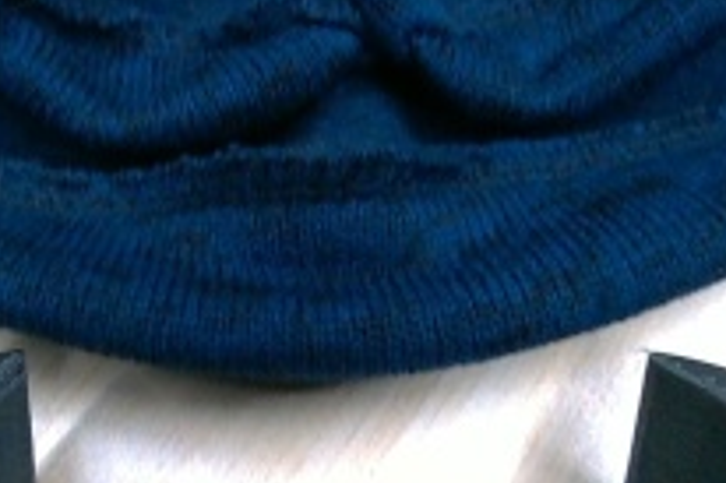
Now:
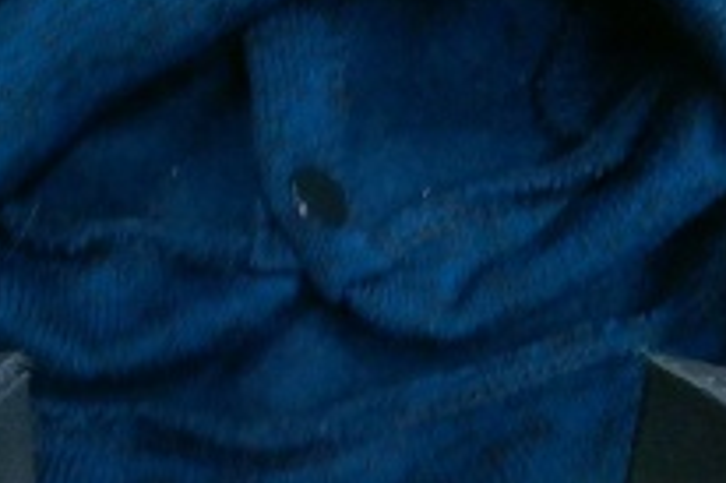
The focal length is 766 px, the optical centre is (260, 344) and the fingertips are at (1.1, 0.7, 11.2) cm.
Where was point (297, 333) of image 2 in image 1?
[357, 101]
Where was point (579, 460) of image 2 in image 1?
[709, 207]
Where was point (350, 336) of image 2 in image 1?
[418, 111]
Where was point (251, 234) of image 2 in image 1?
out of view
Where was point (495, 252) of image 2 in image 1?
[581, 34]
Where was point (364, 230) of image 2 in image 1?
out of view
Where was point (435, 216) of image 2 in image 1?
[509, 4]
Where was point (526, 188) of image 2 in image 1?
out of view
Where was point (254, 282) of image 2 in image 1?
[306, 31]
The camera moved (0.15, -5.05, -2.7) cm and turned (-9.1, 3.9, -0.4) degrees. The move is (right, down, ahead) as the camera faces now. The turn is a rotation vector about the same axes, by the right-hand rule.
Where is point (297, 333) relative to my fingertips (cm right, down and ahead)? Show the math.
Match in image 1: (357, 101)
Lens distortion: small
Without the rotation = (357, 101) rotated by (9.1, -3.9, 0.4) degrees = (311, -39)
Parallax in y = -39 - 333 = -372 px
Pixels from centre = -39 - 344 = -383 px
Depth = (focal length * move down - pixels from centre * move ahead) / parallax = (766 * (-5.05) - (-383) * (-2.7)) / (-372) = (-3868.3 - 1034.1) / (-372) = -4902.4 / (-372) = 13.2 cm
Right of the camera = (x - centre x) * depth / focal length = (297 - 260) * 13.2 / 766 = 0.6 cm
Down from the camera = (y - centre y) * depth / focal length = (333 - 344) * 13.2 / 766 = -0.2 cm
Offset = (right, down, depth) - fingertips = (0.6, -0.2, 13.2) - (1.1, 0.7, 11.2) = (-0.5, -0.9, 2.0) cm
Would closing now pinch that exact spot? no
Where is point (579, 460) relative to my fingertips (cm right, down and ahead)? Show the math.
Match in image 1: (709, 207)
Lens distortion: small
Without the rotation = (709, 207) rotated by (9.1, -3.9, 0.4) degrees = (659, 87)
Parallax in y = 87 - 460 = -373 px
Pixels from centre = 87 - 344 = -257 px
Depth = (focal length * move down - pixels from centre * move ahead) / parallax = (766 * (-5.05) - (-257) * (-2.7)) / (-373) = (-3868.3 - 693.9) / (-373) = -4562.2 / (-373) = 12.2 cm
Right of the camera = (x - centre x) * depth / focal length = (579 - 260) * 12.2 / 766 = 5.1 cm
Down from the camera = (y - centre y) * depth / focal length = (460 - 344) * 12.2 / 766 = 1.8 cm
Offset = (right, down, depth) - fingertips = (5.1, 1.8, 12.2) - (1.1, 0.7, 11.2) = (4.0, 1.1, 1.0) cm
Would closing now pinch that exact spot? maybe
